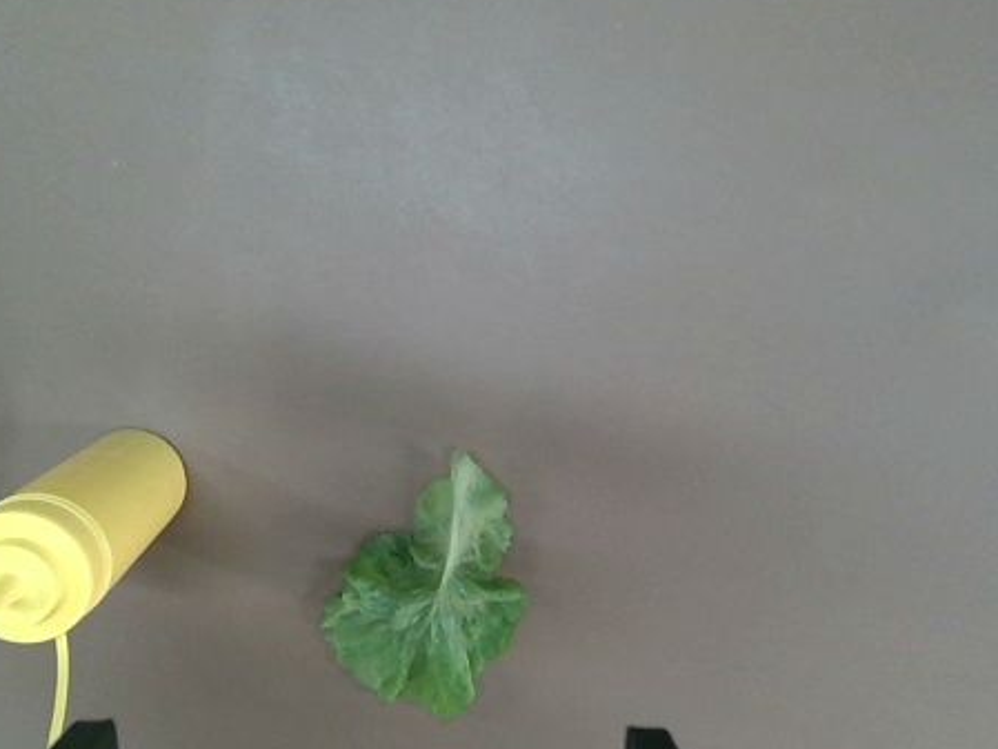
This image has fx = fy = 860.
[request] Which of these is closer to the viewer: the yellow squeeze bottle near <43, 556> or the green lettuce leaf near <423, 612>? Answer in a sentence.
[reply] Of the green lettuce leaf near <423, 612> and the yellow squeeze bottle near <43, 556>, the one nearer the lens is the yellow squeeze bottle.
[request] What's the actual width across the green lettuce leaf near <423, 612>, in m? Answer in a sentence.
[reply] In reality, the green lettuce leaf near <423, 612> is 0.135 metres wide.
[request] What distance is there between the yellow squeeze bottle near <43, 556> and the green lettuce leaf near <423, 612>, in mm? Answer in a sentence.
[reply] The estimated distance from the green lettuce leaf near <423, 612> to the yellow squeeze bottle near <43, 556> is 235 millimetres.
